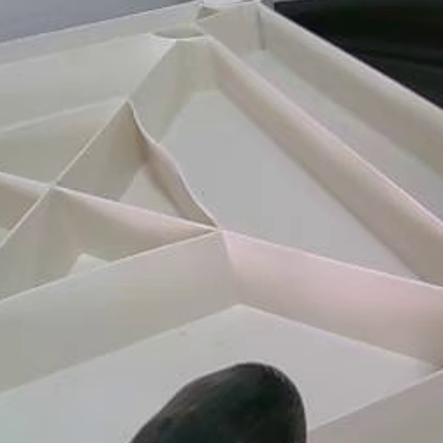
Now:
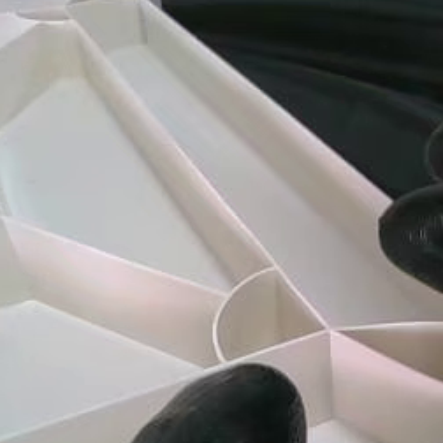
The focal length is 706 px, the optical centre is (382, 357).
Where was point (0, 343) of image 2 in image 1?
[226, 347]
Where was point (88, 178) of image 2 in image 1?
[254, 186]
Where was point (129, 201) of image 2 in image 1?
[299, 205]
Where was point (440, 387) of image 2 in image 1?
out of view
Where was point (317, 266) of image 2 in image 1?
out of view
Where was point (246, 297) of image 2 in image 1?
out of view
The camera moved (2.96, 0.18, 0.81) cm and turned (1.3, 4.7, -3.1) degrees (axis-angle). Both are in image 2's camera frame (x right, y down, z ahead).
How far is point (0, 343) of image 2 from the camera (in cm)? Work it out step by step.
In image 1: (226, 347)
Lens distortion: small
Without the rotation = (226, 347) rotated by (-1.3, -4.7, 3.1) degrees = (164, 353)
Disparity in x = 164 - 0 = 164 px
Pixels from centre = 164 - 382 = -218 px
Depth = (focal length · move right - pixels from centre · move ahead) / disparity = (706 · 2.96 - (-218) · 0.81) / 164 = (2089.76 - (-176.58)) / 164 = 2266.34 / 164 = 13.8 cm
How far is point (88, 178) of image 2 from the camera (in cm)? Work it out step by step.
In image 1: (254, 186)
Lens distortion: small
Without the rotation = (254, 186) rotated by (-1.3, -4.7, 3.1) degrees = (203, 192)
Disparity in x = 203 - 88 = 115 px
Pixels from centre = 203 - 382 = -179 px
Depth = (focal length · move right - pixels from centre · move ahead) / disparity = (706 · 2.96 - (-179) · 0.81) / 115 = (2089.76 - (-144.99)) / 115 = 2234.75 / 115 = 19.4 cm
